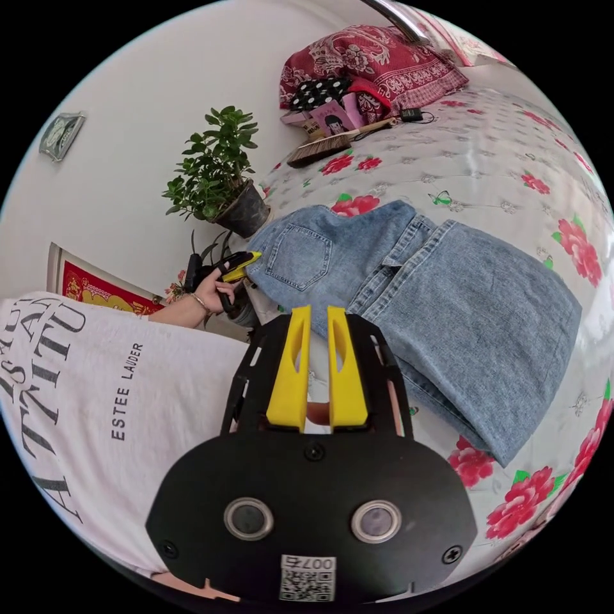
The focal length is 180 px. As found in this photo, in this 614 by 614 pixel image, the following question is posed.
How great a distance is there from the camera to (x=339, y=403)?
0.064 m

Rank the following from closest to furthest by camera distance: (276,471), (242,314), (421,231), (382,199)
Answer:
(276,471) → (421,231) → (382,199) → (242,314)

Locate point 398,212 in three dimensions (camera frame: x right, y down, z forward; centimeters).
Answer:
(26.4, -28.1, 41.8)

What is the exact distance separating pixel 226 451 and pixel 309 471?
0.086 ft

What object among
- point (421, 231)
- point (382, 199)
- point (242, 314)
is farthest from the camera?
point (242, 314)

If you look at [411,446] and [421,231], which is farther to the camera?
[421,231]

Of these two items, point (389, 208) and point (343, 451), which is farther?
point (389, 208)

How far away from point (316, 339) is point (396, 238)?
0.338 metres

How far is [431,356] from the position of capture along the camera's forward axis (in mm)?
282

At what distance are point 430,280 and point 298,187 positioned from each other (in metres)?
1.001

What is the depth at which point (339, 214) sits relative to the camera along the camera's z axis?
636mm

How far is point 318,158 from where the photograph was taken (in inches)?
37.15

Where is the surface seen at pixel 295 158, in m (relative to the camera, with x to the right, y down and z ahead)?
(-0.062, -1.112, 1.012)

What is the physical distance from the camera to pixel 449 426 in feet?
0.745

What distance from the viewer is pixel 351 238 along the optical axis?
0.491m

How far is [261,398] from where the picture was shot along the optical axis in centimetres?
6.6

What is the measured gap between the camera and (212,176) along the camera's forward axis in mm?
715

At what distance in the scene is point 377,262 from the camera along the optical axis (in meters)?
0.429

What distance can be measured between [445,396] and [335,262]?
43.0cm

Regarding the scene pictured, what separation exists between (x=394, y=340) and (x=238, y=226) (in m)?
0.955

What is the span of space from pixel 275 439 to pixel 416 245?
1.599 ft

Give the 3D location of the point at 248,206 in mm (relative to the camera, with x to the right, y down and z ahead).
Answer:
(-294, -558, 825)

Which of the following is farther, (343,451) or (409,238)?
(409,238)
